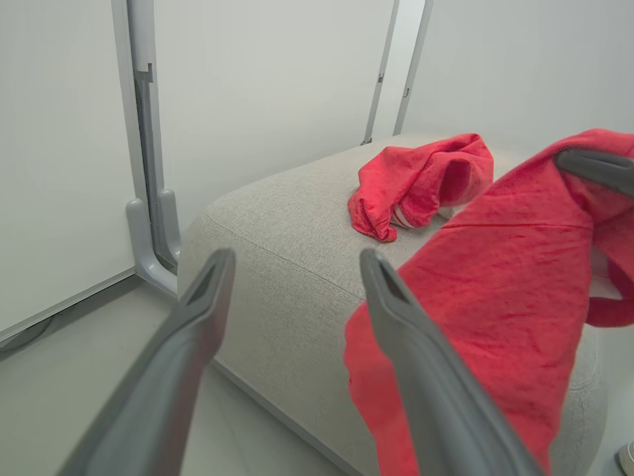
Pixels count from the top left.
[request] Figure out the length of the clothing @ 427,178. Measure in centimeters. No need to be exact.
[reply] 21 centimetres
[request] Tell me how far into the scene the clothing @ 427,178 sits, measured from the camera. Measure in centimeters. No need to be exact.
[reply] 40 centimetres
